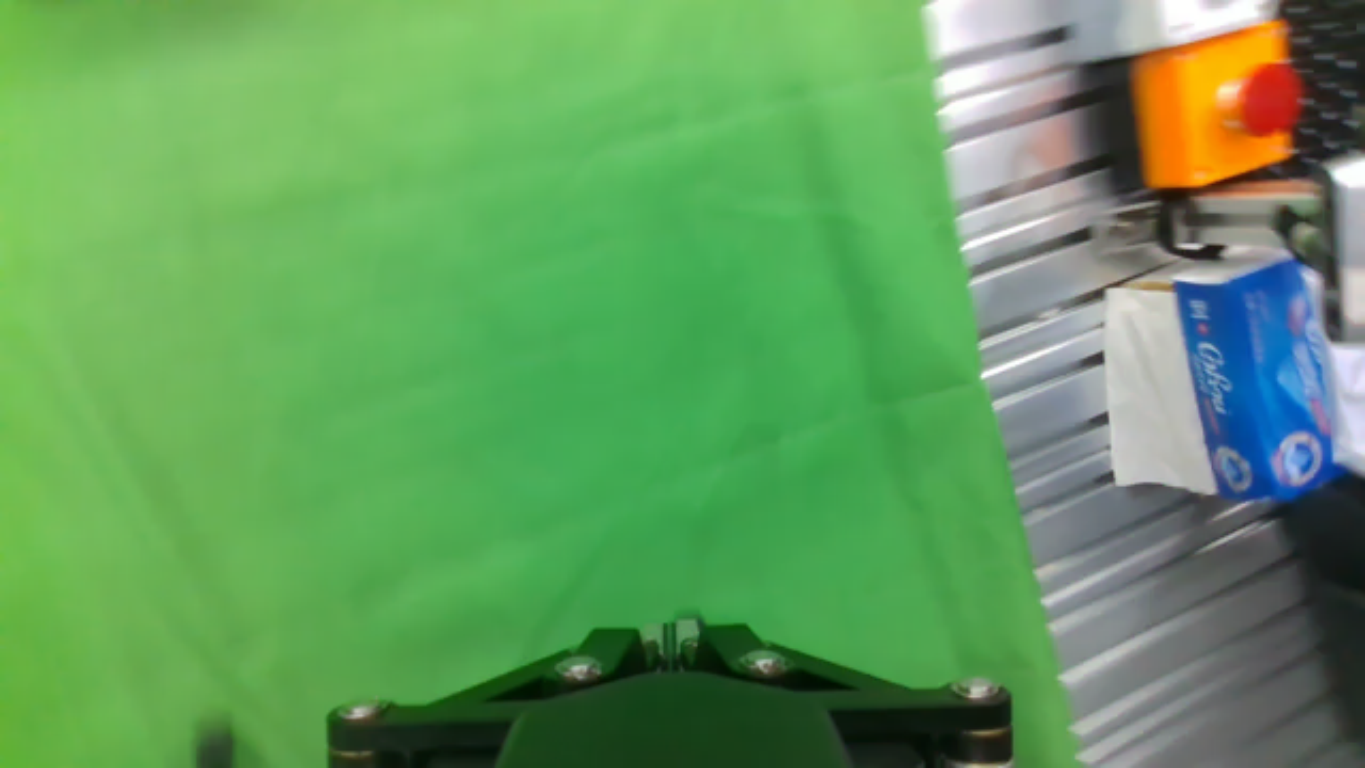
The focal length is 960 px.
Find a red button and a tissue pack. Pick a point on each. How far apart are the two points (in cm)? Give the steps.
Red button: pixel (1272, 88), depth ≈ 51.0 cm
Tissue pack: pixel (1253, 333), depth ≈ 53.3 cm
Difference in the image plane ≈ 12.8 cm
Depth difference = 53.3 − 51.0 = 2.3 cm
Total distance = √(difference in the image plane² + depth difference²) = √(12.8² + 2.3²) = 13.0 cm
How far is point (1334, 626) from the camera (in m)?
0.698
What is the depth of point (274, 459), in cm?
45.4
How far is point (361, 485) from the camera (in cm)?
46.9
